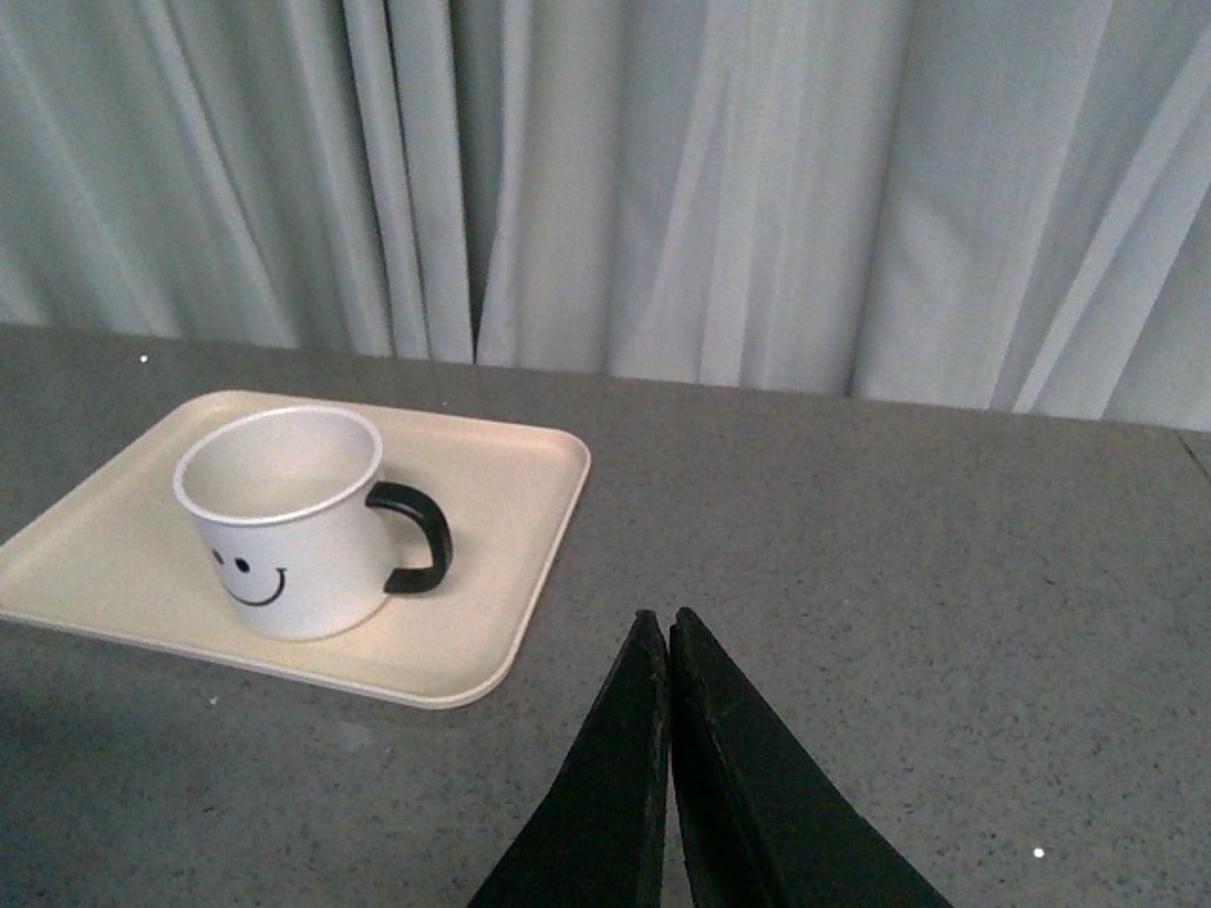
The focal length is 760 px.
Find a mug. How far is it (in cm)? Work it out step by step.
Position in the image: (284, 490)
Endpoints: (263, 414), (367, 617)
Size in pixels = √((367 - 263)² + (617 - 414)²) = 228 px
True size ≈ 12.0 cm
Distance from the camera = focal length · true size / size in pixels = 760 · 12.0 / 228 = 40.0 cm
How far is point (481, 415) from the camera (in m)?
0.569
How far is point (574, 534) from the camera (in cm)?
45.4
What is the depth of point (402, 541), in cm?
43.9
